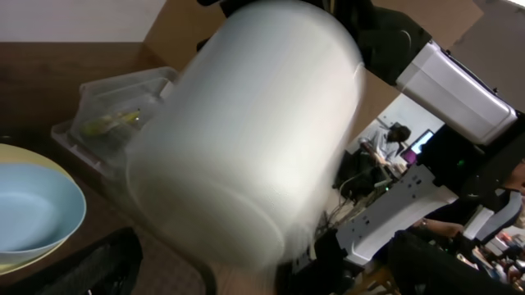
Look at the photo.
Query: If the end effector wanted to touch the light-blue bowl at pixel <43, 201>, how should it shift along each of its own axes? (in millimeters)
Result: Left by 291 mm, down by 143 mm and forward by 209 mm
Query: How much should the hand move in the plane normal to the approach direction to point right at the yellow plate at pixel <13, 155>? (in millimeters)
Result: Left by 337 mm and down by 93 mm
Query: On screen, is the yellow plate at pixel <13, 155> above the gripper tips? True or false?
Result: True
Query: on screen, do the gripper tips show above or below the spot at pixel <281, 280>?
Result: Above
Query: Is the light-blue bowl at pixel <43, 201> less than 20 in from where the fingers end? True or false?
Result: True
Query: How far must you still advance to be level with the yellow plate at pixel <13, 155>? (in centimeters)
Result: Roughly 24.2 cm
